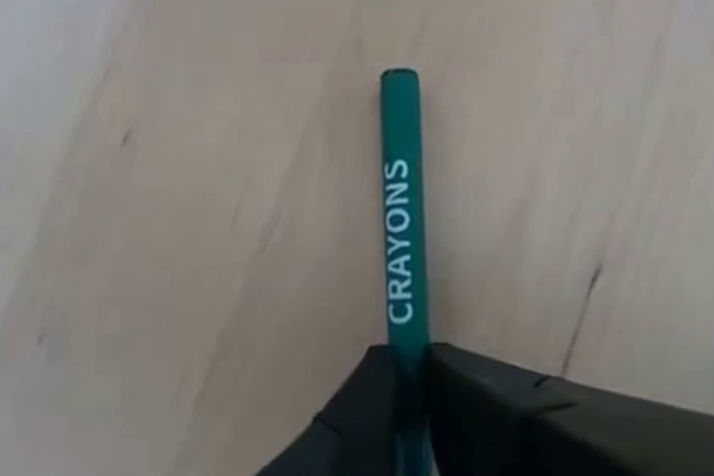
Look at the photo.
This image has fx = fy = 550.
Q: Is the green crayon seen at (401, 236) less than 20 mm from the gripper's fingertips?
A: No
